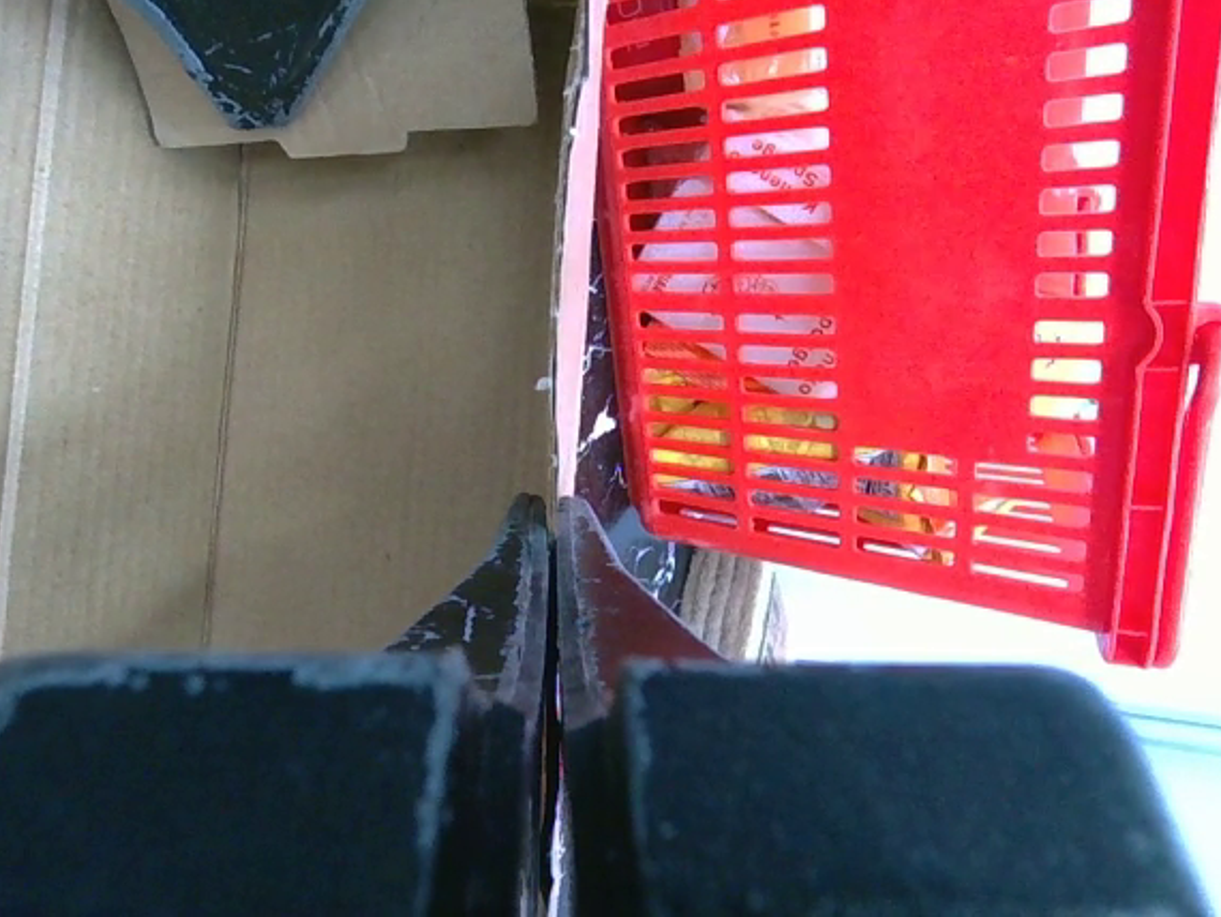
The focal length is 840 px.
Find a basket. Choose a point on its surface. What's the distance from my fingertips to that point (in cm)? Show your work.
Where the fingertips would meet: pixel (553, 521), depth ~ 14.9 cm
Basket: pixel (900, 211), depth ~ 32.9 cm
Forward = object depth - fingertip depth = 32.9 - 14.9 = 18.0 cm
Right of the fingertips ~ 13.5 cm
Down from the fingertips ~ -9.8 cm
Distance = sqrt(forward**2 + right**2 + down**2) = sqrt(18.0**2 + 13.5**2 + (-9.8)**2) = 24.5 cm
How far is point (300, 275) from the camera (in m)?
0.205
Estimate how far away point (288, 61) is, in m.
0.151
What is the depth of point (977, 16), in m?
0.294
